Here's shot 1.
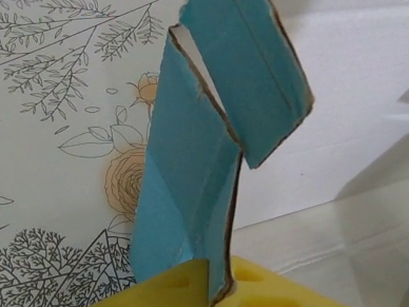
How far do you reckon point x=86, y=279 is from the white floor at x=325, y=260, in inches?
4.6 inches.
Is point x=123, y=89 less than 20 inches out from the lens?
Yep.
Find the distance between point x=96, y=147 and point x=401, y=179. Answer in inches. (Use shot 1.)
7.0 inches.
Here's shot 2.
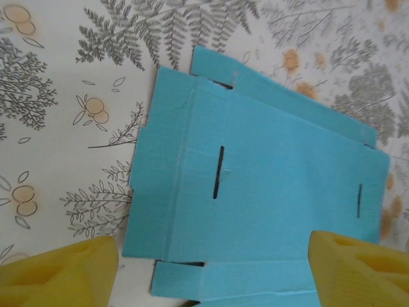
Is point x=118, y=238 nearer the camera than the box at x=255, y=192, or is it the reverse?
Point x=118, y=238.
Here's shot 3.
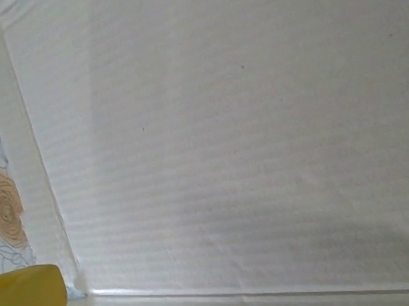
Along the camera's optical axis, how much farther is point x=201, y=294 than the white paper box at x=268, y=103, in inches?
1.2 inches.
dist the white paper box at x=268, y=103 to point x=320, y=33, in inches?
1.0 inches.
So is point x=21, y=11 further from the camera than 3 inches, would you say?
Yep.
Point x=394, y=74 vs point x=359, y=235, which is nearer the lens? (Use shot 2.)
Point x=359, y=235.
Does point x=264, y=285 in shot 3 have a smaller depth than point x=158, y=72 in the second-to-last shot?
Yep.
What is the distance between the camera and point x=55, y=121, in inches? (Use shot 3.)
6.4 inches.
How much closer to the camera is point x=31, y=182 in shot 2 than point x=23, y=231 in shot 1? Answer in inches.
1.7 inches.
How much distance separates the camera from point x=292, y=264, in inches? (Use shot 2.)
9.1 inches.
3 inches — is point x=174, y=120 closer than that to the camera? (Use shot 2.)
Nope.
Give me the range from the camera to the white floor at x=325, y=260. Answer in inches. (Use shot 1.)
8.4 inches.
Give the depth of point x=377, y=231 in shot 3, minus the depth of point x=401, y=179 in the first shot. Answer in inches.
-6.0 inches.
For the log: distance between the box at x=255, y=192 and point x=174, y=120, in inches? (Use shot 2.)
3.7 inches.
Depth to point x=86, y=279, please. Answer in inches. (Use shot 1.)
7.0 inches.
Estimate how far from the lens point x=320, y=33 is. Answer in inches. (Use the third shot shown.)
3.7 inches.
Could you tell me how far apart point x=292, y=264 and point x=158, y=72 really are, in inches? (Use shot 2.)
8.0 inches.
